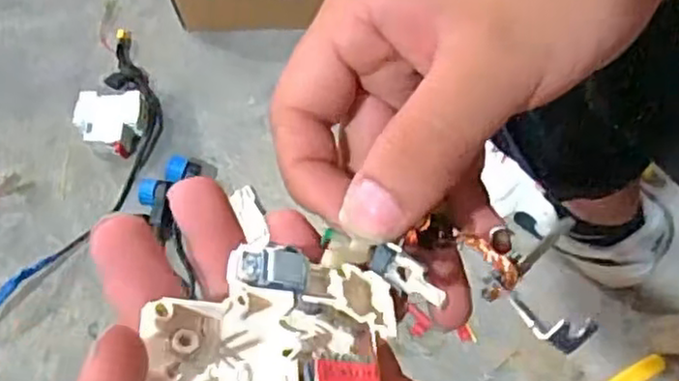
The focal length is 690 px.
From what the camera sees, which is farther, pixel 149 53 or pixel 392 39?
pixel 149 53

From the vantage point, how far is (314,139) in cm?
20.2

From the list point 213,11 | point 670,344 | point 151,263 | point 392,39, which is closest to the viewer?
point 151,263

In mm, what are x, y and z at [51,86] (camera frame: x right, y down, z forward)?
(-362, -131, 862)

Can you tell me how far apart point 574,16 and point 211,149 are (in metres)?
0.682

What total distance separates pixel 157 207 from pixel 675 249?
22.65 inches

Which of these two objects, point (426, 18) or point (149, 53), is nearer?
point (426, 18)

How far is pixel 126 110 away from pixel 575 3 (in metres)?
0.723

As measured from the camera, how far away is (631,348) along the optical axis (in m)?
0.727

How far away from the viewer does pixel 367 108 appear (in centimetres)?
21.1

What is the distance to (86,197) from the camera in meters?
0.815

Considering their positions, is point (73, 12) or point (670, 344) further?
point (73, 12)

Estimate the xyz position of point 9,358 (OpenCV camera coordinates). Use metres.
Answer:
(-0.359, 0.182, 0.744)

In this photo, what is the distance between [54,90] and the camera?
2.820 ft

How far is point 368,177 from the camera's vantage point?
0.607 feet

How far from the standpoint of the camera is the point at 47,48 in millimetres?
872

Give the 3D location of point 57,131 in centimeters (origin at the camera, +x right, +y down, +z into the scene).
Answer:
(-34.6, -7.3, 84.1)

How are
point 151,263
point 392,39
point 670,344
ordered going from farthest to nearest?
point 670,344 → point 392,39 → point 151,263

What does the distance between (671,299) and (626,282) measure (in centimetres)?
4.8

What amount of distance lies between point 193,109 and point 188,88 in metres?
0.031

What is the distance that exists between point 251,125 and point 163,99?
116 mm

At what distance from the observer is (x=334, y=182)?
0.650 feet

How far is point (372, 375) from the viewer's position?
6.80 inches
